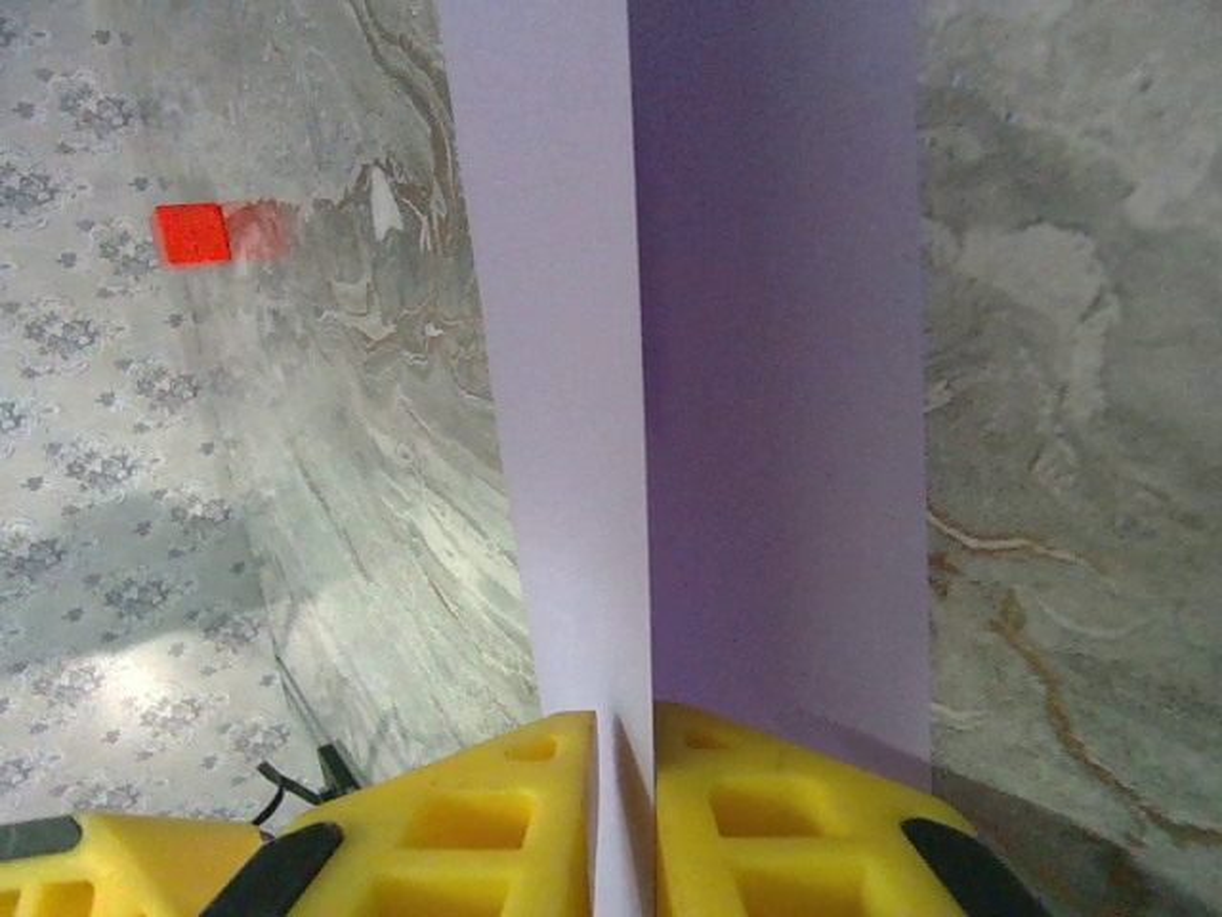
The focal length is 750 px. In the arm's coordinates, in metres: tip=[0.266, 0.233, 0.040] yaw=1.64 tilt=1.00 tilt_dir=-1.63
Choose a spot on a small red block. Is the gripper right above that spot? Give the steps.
Small red block: pixel (193, 234)
Spot straight below the gripper: (732, 690)
Offset right in the picture ≈ -0.390 m
Offset up in the picture ≈ 0.053 m
Picture right, in the arm's axes = (cos(yaw), sin(yaw)) = (cos(1.64), sin(1.64)) = (-0.069, 0.998)
Picture up, in the arm's axes = (-sin(yaw), cos(yaw)) = (-0.998, -0.069)
Move = offset right · picture right + offset up · picture up = -0.390 · (-0.069, 0.998) + 0.053 · (-0.998, -0.069) = (-0.026, -0.393) m
New position = tip + move = (0.266, 0.233) + (-0.026, -0.393) = (0.240, -0.160) m
Length of the move = √((-0.026)² + (-0.393)²) = 0.394 m
Lined up (within 0.02 m)? 0.394 ≥ 0.02, so no
